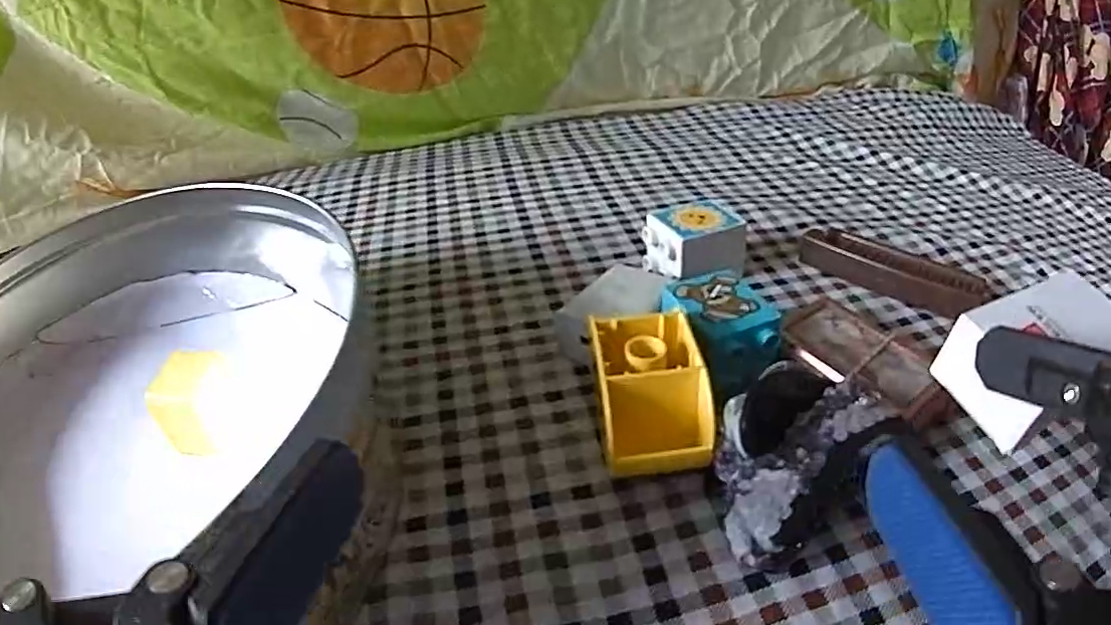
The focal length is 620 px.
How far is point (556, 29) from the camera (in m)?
0.464
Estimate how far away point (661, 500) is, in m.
0.187
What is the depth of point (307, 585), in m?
0.075
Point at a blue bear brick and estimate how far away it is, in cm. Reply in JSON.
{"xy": [732, 319], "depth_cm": 22.0}
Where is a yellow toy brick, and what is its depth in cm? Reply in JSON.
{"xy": [655, 391], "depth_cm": 18.0}
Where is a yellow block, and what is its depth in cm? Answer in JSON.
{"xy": [175, 391], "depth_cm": 17.3}
